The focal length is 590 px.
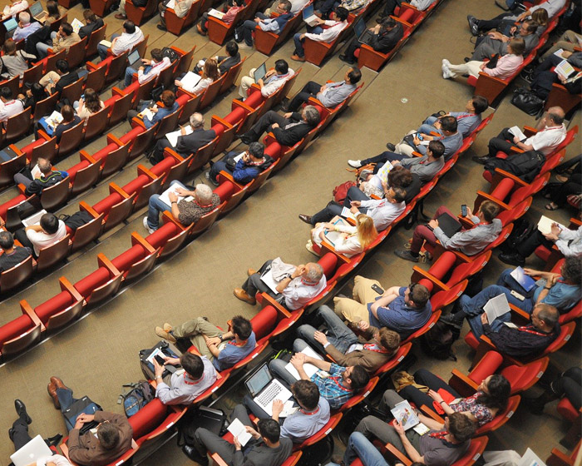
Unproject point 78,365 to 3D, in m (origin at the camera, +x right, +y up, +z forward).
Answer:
(-1.60, -1.00, 4.43)

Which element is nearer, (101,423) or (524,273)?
(101,423)

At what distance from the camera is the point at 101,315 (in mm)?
4688

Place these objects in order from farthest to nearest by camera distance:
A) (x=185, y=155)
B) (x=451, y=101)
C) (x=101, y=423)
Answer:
1. (x=451, y=101)
2. (x=185, y=155)
3. (x=101, y=423)

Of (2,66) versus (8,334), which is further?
(2,66)

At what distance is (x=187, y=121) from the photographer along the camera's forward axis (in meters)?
6.46

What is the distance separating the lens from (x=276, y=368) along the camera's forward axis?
4137 millimetres

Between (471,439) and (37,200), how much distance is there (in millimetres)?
4040

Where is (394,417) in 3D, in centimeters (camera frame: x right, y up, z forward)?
(69, -123, 392)

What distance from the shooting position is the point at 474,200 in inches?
224

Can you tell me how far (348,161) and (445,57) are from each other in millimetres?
2327

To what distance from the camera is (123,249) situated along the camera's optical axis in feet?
17.0

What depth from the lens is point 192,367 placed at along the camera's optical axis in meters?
3.70

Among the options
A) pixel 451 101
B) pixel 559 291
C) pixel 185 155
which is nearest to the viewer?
pixel 559 291

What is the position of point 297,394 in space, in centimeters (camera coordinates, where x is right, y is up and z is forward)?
(4, -102, 371)

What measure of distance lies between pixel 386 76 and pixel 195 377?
4.52m

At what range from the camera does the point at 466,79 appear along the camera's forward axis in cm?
690

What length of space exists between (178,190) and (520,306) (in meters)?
2.98

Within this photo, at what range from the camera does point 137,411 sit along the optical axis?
13.0 feet

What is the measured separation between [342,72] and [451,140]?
6.79 ft

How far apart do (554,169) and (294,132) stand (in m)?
2.60

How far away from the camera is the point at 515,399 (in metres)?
3.81

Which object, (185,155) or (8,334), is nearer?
(8,334)
